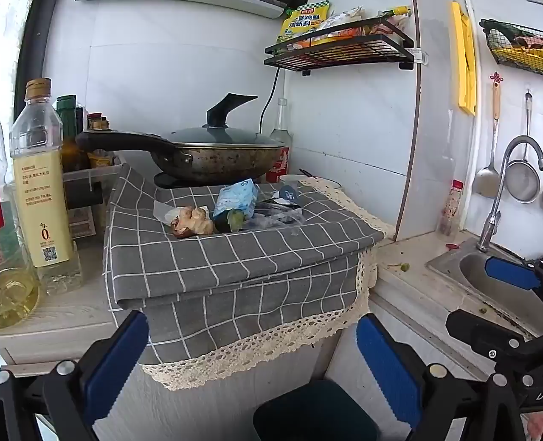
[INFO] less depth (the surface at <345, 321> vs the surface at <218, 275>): surface at <218, 275>
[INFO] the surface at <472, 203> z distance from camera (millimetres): 634
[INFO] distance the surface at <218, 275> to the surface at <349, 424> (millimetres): 510
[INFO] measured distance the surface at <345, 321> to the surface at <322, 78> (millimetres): 600
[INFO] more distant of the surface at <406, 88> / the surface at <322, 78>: surface at <322, 78>
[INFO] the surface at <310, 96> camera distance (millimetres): 682
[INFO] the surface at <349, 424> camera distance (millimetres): 439
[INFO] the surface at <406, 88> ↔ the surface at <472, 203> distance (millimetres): 456
